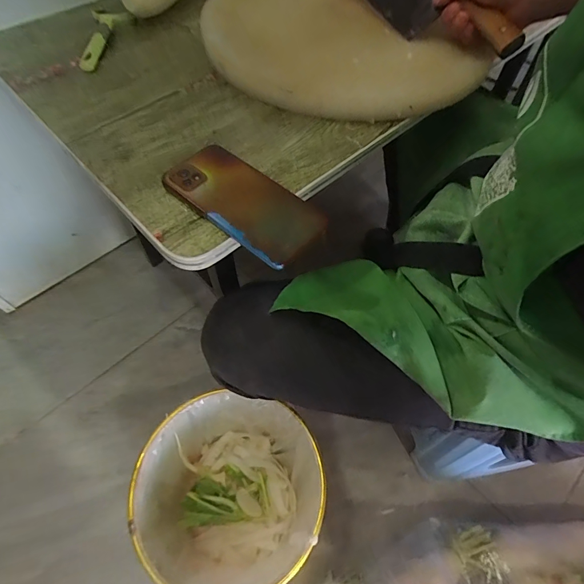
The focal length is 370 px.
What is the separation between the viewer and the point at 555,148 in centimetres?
20.5

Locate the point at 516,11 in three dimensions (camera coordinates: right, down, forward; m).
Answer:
(0.256, -0.320, 0.419)

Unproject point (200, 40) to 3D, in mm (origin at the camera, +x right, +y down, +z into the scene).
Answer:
(-125, -343, 501)

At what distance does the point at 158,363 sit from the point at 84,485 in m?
0.253

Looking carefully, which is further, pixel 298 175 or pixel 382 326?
pixel 298 175

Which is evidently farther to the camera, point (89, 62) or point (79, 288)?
point (79, 288)

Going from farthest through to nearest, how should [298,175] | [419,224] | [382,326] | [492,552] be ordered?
[492,552] → [419,224] → [298,175] → [382,326]

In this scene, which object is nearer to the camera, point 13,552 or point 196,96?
point 196,96

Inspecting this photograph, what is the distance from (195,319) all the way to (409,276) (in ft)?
1.942

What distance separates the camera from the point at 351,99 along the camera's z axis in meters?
0.454

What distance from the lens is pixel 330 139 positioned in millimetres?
421

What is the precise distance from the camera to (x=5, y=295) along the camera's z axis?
0.843 m

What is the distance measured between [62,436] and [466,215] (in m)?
0.808

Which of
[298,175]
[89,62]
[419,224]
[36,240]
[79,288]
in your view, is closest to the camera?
[298,175]

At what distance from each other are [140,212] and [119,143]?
116 mm

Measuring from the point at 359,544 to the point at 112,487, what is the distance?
45.9cm

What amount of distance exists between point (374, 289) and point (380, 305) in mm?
35

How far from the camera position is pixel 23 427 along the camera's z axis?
73.5 cm

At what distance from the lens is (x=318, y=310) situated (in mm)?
360

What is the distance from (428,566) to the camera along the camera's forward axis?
588mm

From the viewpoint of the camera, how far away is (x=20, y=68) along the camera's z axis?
1.626ft

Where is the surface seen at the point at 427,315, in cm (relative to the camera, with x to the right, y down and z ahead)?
(14.6, 2.5, 39.7)

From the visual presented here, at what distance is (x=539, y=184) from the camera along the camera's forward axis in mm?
214
